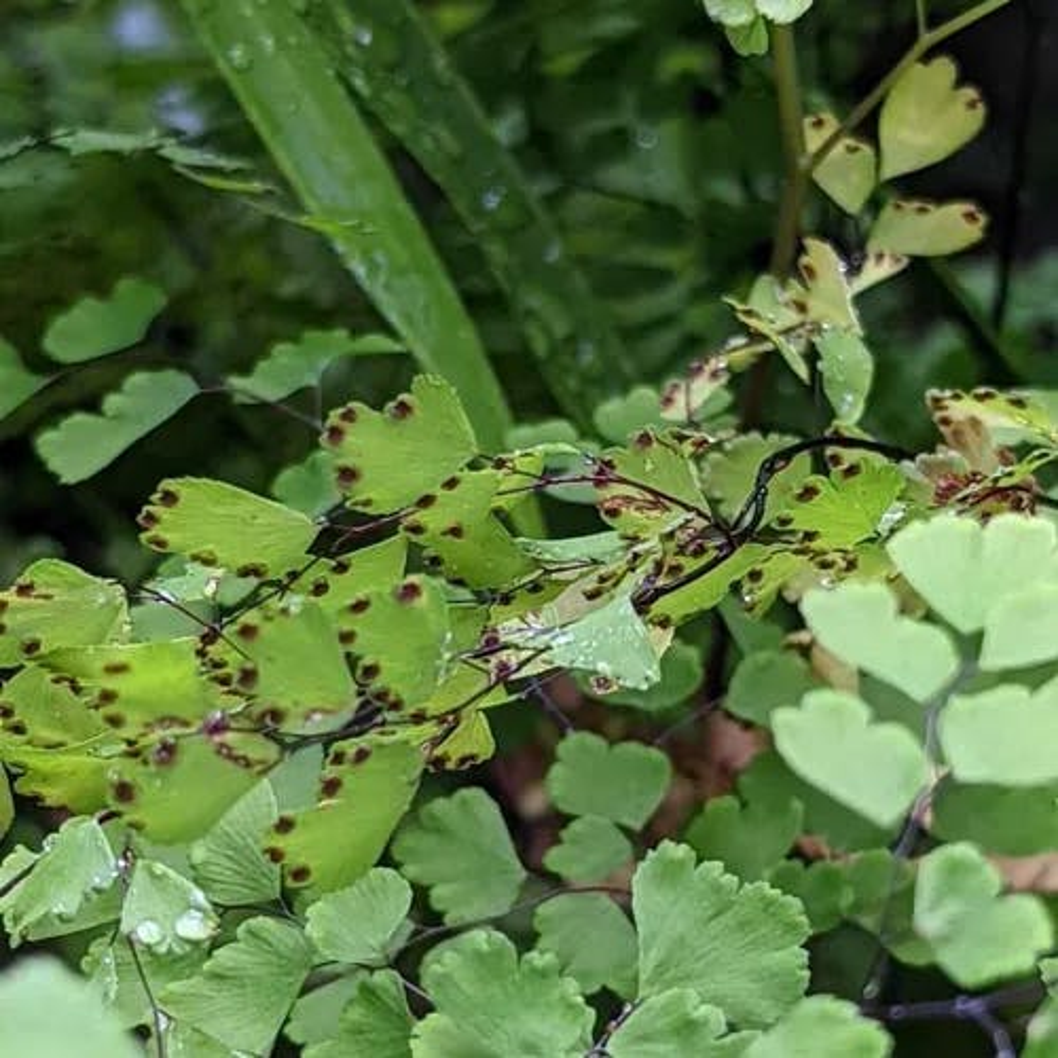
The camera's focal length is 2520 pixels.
What width must the gripper clear to close on the green leaflet at 718,938?
Answer: 1.8 centimeters
